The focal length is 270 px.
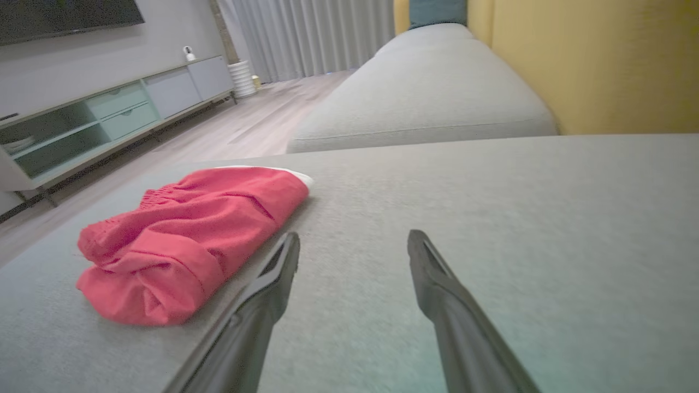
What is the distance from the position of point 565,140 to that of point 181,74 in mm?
2839

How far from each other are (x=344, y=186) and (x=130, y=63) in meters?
2.88

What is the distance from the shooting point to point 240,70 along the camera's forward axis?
2.98 m

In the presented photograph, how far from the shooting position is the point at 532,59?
644 millimetres

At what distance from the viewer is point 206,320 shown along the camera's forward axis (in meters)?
0.18

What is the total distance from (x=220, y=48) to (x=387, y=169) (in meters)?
3.66

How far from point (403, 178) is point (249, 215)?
0.492 ft

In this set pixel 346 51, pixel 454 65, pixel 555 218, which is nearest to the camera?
pixel 555 218

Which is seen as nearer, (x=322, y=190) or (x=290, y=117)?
(x=322, y=190)

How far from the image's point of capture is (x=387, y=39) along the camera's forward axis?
122.55 inches

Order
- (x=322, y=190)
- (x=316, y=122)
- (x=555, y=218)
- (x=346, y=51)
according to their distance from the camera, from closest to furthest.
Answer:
(x=555, y=218) → (x=322, y=190) → (x=316, y=122) → (x=346, y=51)

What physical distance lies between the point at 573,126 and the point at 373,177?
419mm

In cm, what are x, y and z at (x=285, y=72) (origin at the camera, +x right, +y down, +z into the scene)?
(-87.8, -197.8, 361.2)

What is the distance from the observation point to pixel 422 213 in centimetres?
21.4

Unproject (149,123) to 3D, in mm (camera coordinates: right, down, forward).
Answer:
(-1563, -739, 2053)

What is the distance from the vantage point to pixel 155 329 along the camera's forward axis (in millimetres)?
181

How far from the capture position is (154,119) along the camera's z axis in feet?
6.83

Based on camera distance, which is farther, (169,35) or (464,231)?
(169,35)

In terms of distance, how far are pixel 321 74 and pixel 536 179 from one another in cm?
380.9

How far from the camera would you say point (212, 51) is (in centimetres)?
292.6

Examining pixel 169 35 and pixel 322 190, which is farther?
pixel 169 35

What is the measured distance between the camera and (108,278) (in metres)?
0.20

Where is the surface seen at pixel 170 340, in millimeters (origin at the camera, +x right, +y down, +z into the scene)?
(-118, 80, 172)
